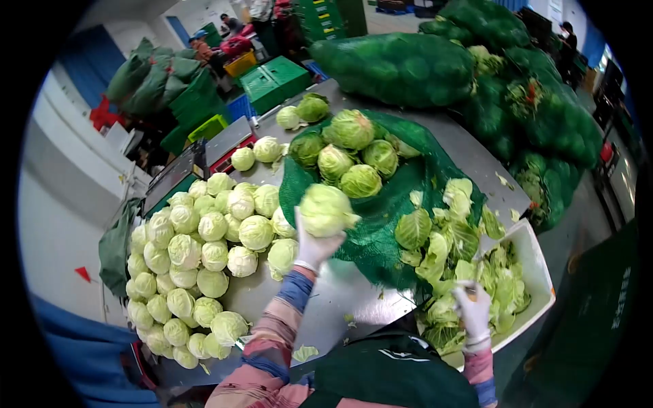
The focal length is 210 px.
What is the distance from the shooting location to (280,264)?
61.8 centimetres

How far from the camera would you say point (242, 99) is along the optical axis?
2.71 m

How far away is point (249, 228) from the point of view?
67.6cm

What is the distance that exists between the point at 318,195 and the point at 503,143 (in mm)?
959

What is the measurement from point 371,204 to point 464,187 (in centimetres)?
34.3

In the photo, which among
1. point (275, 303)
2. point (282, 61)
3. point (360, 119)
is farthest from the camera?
point (282, 61)

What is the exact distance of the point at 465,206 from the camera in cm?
58.4

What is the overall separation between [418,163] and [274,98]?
101.0 centimetres

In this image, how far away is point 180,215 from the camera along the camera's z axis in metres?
0.60

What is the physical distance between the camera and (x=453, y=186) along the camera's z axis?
642mm

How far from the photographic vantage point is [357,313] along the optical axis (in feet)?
1.93

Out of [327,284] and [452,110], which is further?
[452,110]

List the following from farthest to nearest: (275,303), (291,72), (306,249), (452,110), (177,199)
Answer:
(291,72) → (452,110) → (177,199) → (306,249) → (275,303)

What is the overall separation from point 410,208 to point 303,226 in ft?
1.36

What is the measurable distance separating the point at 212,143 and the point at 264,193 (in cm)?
63.4

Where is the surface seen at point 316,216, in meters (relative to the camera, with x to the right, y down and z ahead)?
(-0.038, 0.018, 0.426)

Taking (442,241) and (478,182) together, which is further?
(478,182)

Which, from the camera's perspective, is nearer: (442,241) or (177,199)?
(442,241)

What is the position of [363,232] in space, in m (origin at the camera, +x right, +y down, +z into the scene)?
(0.097, 0.084, 0.704)

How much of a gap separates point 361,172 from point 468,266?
0.46 metres

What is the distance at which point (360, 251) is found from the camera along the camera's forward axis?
55.4 centimetres

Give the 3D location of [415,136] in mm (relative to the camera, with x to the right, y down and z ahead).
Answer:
(282, -250, 662)

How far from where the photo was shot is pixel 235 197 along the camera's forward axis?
68.7 centimetres
